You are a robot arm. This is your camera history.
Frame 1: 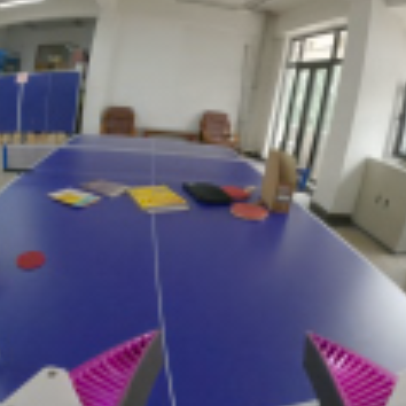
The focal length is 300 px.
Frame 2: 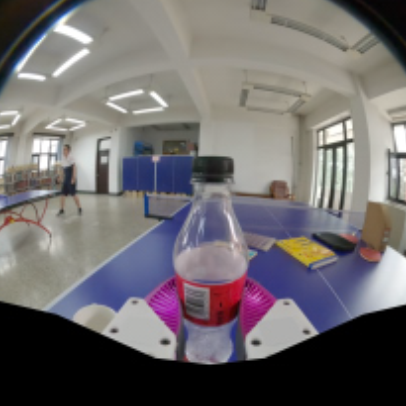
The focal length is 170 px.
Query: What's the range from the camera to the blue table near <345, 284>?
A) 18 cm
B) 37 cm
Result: B
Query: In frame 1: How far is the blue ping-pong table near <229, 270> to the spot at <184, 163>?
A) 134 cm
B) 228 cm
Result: A
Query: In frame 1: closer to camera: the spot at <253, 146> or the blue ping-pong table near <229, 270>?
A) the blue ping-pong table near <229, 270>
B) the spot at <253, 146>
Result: A
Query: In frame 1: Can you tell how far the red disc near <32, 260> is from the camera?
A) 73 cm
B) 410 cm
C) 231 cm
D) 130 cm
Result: A
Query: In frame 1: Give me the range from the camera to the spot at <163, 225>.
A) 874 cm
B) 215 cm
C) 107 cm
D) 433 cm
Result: C
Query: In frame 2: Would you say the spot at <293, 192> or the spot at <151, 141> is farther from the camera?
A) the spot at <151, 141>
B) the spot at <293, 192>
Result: A
